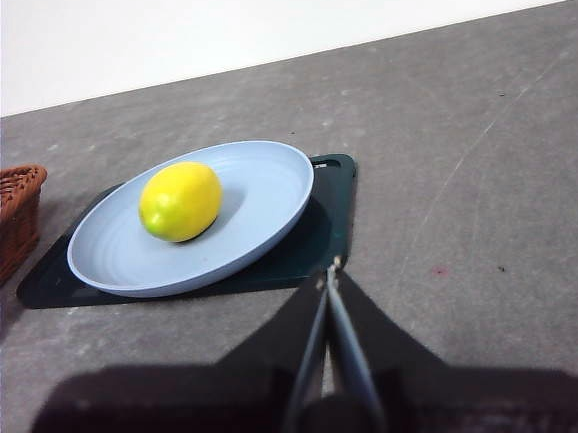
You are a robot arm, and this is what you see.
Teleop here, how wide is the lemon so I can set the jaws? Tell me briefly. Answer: The lemon is roughly 69 millimeters across.
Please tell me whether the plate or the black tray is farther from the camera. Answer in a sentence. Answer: Of the plate and the black tray, the one farther from the camera is the plate.
